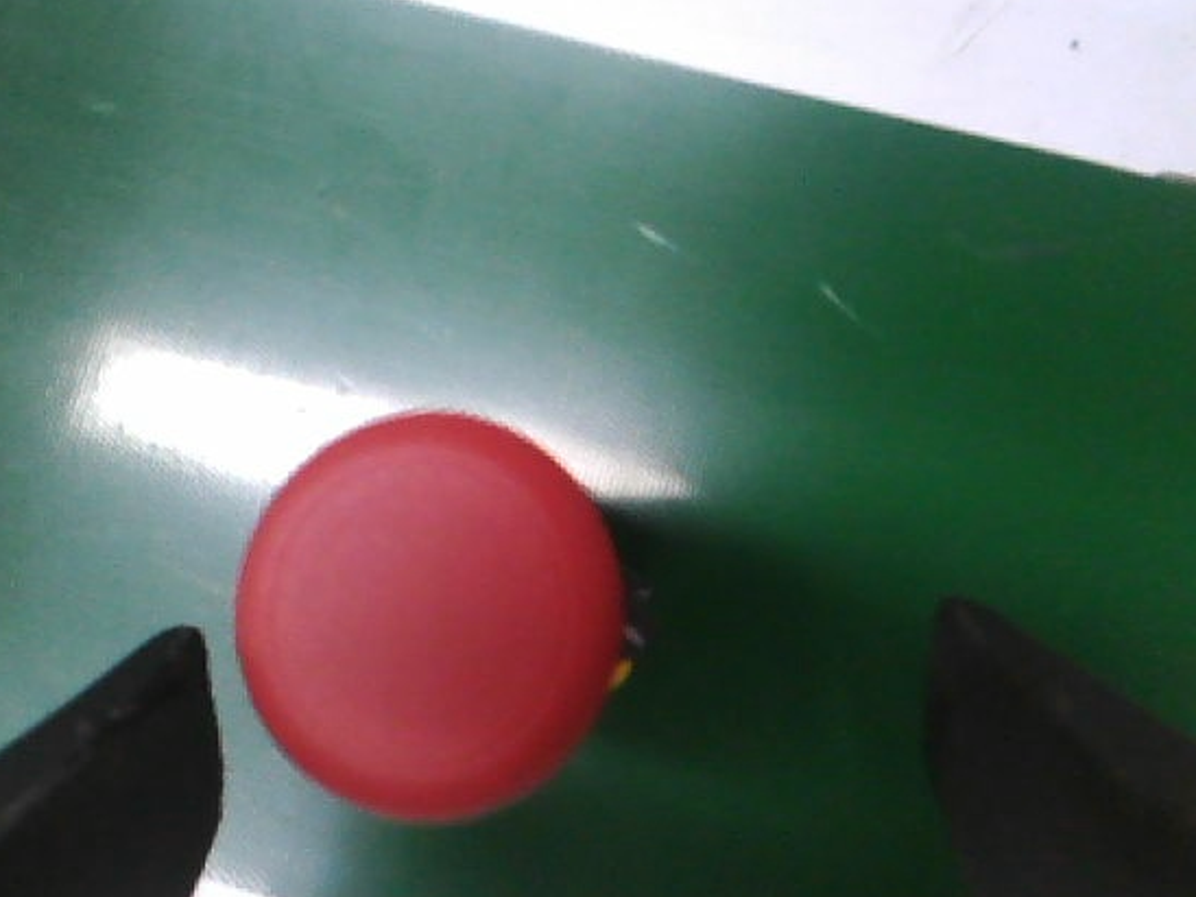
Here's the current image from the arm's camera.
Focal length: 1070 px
depth to the red button at pixel (428, 588) (centimeters) = 9.3
the red button at pixel (428, 588) grasp width (centimeters) = 3.5
